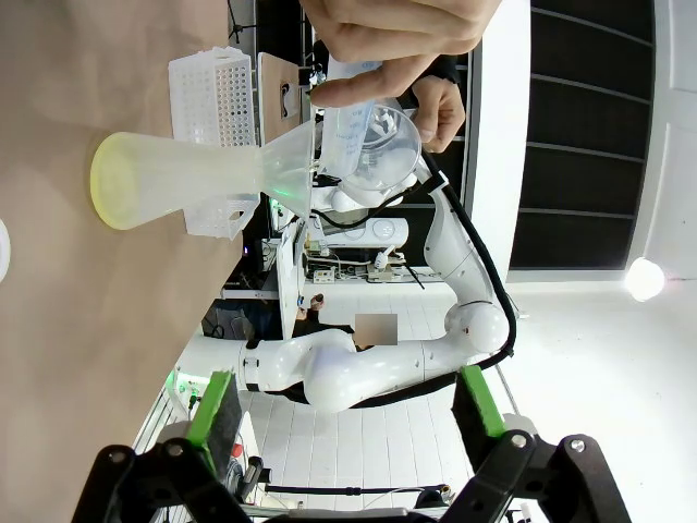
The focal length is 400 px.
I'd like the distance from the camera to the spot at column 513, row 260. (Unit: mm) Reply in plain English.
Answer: Along the camera's viewing axis, the spot at column 513, row 260 is 4942 millimeters out.
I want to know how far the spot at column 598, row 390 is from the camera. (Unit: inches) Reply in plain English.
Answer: From the viewpoint of this photo, the spot at column 598, row 390 is 127.8 inches away.
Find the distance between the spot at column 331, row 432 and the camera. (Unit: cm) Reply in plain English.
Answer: The spot at column 331, row 432 has a depth from the camera of 305.4 centimeters.
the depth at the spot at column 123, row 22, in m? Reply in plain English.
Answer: Along the camera's viewing axis, the spot at column 123, row 22 is 0.329 meters out.
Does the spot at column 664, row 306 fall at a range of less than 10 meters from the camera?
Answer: Yes.
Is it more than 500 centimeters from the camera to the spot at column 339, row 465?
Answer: No.
